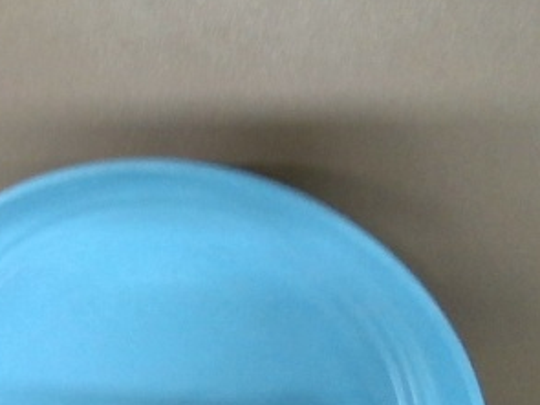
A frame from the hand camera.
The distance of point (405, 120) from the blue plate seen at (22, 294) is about 13 cm.
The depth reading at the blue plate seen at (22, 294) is 22 cm.
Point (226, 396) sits 23 cm from the camera.
